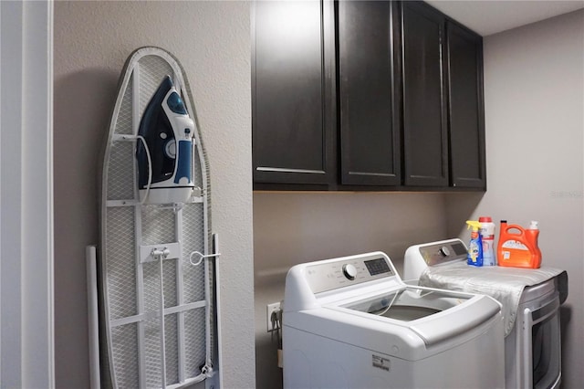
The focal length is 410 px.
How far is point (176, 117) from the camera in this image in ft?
3.08

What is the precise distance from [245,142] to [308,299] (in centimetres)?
60

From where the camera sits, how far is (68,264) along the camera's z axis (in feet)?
2.88

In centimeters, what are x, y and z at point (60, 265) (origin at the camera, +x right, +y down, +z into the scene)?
(-49, 15, 87)

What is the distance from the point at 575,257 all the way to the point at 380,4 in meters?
1.73

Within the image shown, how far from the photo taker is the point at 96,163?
92 centimetres

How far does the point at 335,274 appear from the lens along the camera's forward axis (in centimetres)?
158

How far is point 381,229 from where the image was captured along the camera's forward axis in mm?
2344

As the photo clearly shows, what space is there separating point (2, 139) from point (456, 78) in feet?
7.31

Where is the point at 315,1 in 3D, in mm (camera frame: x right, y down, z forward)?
(90, -744, 1563)

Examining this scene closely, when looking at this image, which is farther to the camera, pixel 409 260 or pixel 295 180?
pixel 409 260

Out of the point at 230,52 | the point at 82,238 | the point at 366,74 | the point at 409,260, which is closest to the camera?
the point at 82,238

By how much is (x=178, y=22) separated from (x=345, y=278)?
3.53ft

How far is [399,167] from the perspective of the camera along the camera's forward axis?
6.17ft

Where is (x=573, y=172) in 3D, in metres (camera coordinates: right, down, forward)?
(1.55, -0.12, 2.24)

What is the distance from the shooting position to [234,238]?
1.18 m

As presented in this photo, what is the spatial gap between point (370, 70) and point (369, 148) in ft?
1.11

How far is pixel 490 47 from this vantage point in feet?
8.36

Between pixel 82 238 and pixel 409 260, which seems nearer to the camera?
pixel 82 238

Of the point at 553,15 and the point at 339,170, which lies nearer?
the point at 339,170

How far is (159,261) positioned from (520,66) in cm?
240

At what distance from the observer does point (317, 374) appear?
1.35 m

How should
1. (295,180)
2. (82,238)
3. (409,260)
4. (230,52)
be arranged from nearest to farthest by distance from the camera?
(82,238) → (230,52) → (295,180) → (409,260)
